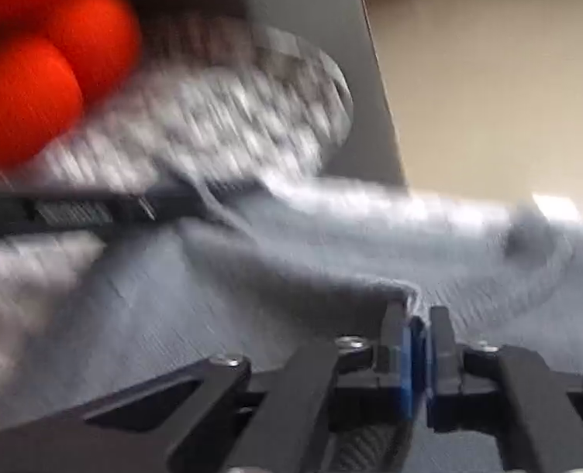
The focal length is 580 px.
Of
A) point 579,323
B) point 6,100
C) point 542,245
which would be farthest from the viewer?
point 6,100

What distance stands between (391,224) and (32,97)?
1.084 ft

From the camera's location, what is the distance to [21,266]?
31.3 cm

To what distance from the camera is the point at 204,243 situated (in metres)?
0.256

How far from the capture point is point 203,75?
1.647 ft

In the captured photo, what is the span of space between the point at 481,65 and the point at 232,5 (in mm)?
842

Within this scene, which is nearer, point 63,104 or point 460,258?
point 460,258

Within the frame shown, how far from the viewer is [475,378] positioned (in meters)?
0.094

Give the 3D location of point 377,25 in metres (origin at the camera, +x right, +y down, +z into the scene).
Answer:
(0.229, -0.590, 1.520)

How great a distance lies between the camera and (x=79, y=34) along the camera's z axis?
474mm

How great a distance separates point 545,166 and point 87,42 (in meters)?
0.728

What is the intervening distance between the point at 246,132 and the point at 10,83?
0.212 metres

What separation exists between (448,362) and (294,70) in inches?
17.76

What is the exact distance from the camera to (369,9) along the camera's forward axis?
64.10 inches

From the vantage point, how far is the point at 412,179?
976 millimetres

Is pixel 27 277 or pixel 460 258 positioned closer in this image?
pixel 460 258

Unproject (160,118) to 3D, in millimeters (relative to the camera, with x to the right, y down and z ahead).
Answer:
(-111, -94, 461)

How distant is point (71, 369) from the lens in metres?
0.229

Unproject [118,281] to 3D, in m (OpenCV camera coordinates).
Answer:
(-0.078, 0.021, 0.249)

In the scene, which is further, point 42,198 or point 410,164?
point 410,164

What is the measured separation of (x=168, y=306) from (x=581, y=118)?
936 mm

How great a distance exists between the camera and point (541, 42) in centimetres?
117.9

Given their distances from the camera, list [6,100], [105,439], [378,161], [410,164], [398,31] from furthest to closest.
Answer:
1. [398,31]
2. [410,164]
3. [378,161]
4. [6,100]
5. [105,439]
